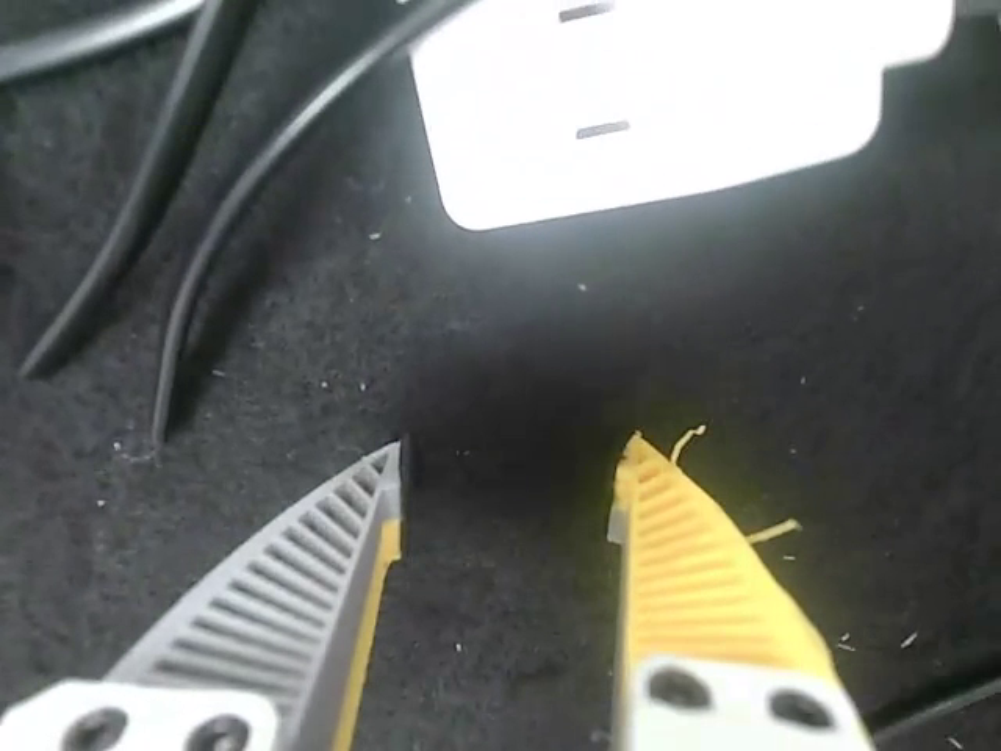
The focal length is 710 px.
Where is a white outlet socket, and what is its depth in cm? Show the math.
Pixel: (657, 94)
Endpoints: (424, 126), (948, 35)
Apparent span = sqrt((948 - 424)^2 + (126 - 35)^2) = 532 px
Physical span ≈ 5.7 cm
Distance from the camera = focal length * physical span / apparent span = 710 * 5.7 / 532 = 7.6 cm
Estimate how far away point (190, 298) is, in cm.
9.7
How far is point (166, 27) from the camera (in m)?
0.090
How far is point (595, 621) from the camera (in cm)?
13.8
